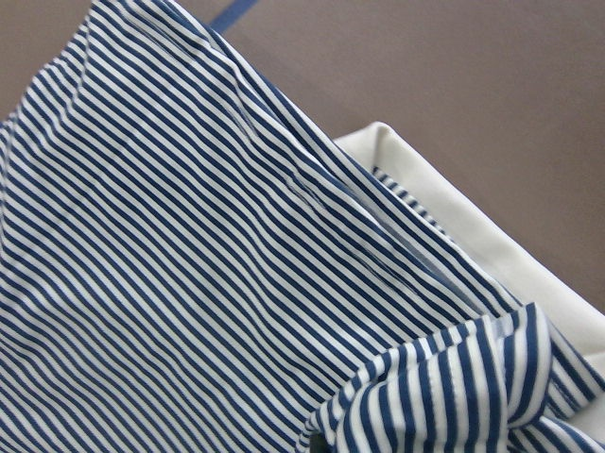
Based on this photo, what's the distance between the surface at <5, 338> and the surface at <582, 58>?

Straight line: 34.3 centimeters.

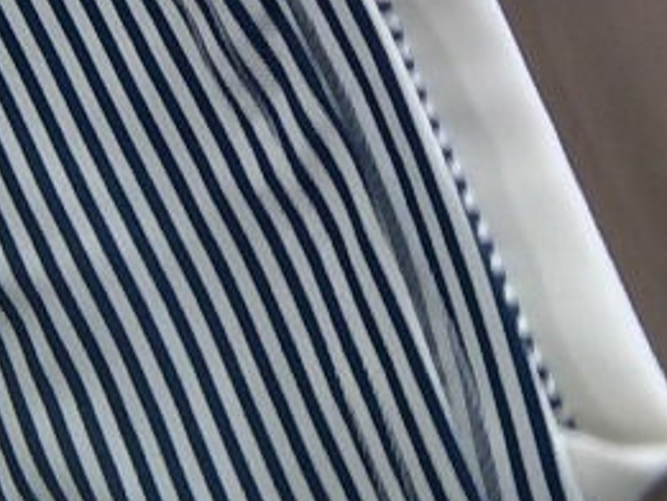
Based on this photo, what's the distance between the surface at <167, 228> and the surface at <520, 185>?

Straight line: 7.2 centimeters.

